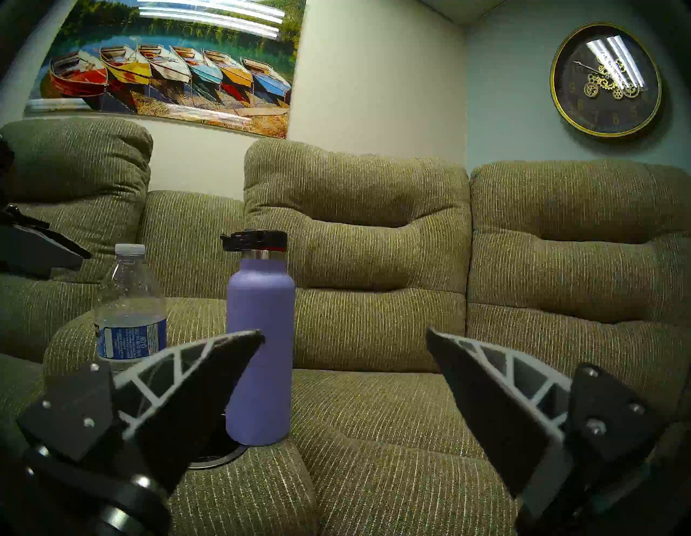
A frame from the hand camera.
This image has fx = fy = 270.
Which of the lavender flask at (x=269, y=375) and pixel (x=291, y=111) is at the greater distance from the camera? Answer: pixel (x=291, y=111)
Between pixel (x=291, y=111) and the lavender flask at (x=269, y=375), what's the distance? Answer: 123.2cm
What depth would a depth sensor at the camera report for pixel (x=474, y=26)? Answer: 149.7cm
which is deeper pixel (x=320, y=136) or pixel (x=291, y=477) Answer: pixel (x=320, y=136)
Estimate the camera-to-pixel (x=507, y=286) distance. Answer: 64.8cm
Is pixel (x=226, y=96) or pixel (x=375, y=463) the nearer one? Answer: pixel (x=375, y=463)
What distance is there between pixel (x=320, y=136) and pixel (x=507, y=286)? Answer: 104.1cm
